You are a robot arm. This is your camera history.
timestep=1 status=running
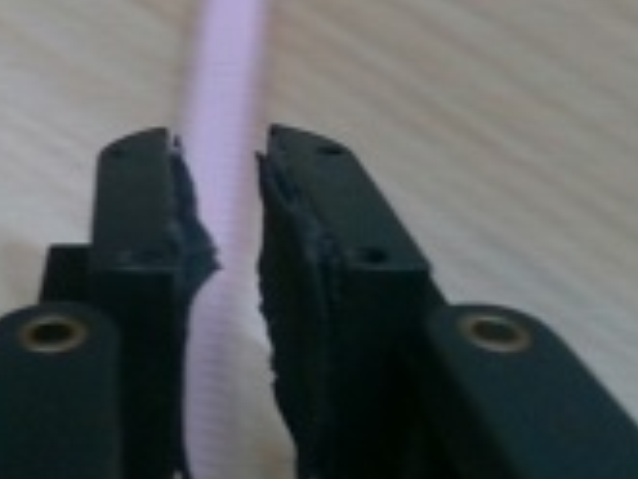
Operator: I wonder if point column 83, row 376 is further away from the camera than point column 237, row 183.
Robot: no
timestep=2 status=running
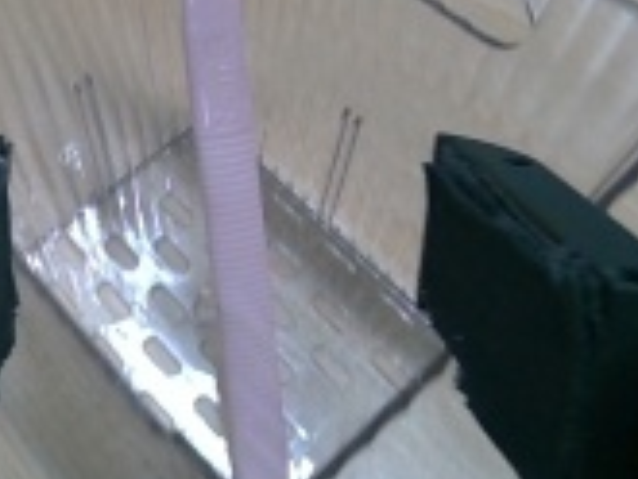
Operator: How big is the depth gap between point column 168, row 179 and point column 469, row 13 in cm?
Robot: approximately 8.3 centimetres
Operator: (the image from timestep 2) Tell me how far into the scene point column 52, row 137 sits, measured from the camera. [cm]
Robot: approximately 19.5 centimetres
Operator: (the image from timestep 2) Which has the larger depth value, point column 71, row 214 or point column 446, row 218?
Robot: point column 71, row 214
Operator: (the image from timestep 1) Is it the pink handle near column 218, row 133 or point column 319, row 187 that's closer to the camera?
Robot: point column 319, row 187
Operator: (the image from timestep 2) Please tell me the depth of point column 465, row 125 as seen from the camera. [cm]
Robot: approximately 17.4 centimetres
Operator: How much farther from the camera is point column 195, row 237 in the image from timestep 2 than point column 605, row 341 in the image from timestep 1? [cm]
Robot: 8.6 centimetres
